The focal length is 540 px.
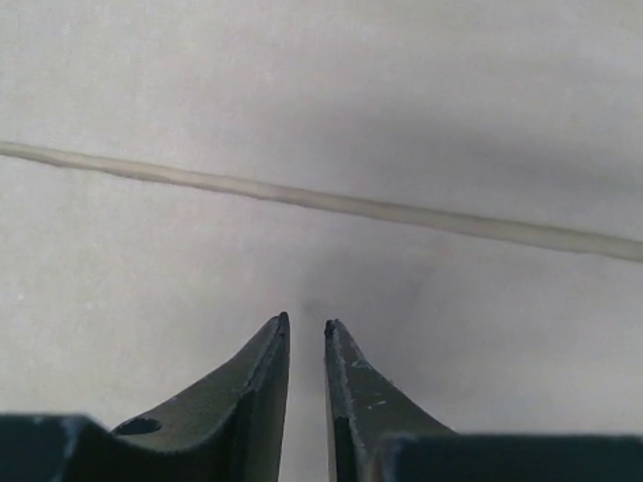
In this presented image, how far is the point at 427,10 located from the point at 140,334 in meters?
0.131

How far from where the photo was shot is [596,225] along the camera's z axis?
0.178m

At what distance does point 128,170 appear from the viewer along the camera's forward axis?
0.516 feet

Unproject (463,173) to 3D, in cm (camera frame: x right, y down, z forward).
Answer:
(4.5, -2.1, 16.9)

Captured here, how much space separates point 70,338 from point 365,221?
10.1 centimetres

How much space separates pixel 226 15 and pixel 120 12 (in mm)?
28

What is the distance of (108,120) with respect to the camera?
154 millimetres

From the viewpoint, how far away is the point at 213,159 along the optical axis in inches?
6.26

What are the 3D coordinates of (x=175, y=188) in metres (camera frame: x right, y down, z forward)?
(-0.043, -0.015, 0.160)

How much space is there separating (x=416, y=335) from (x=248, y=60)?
102 millimetres

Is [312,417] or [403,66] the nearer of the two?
[403,66]

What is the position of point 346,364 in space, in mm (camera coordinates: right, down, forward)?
(5, 25, 105)

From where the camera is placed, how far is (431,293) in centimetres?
17.7

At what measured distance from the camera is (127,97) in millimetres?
153

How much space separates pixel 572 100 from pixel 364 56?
0.068 m

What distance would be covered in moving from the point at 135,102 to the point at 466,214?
0.347ft

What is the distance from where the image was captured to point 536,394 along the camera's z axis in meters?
0.192

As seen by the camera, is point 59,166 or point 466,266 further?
point 466,266

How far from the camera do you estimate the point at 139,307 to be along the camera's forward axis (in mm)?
167

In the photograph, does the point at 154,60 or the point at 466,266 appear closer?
the point at 154,60

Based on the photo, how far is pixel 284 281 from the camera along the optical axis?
17.0cm
